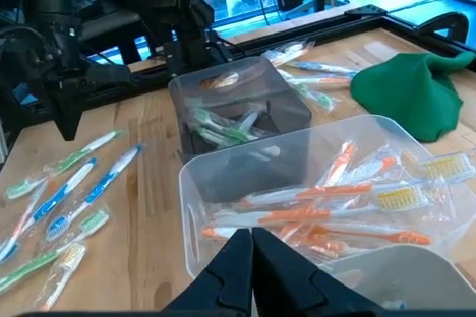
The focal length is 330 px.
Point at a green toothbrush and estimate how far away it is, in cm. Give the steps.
Pixel: (21, 188)
Edges: (6, 196), (121, 134)
Apparent size = √((121 − 6)² + (196 − 134)²) = 131 px
Physical size ≈ 18.5 cm
Distance = focal length × physical size ÷ apparent size = 330 × 18.5 ÷ 131 = 46.6 cm
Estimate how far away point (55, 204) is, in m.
0.42
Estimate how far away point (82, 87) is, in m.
0.42
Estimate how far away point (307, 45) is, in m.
0.64
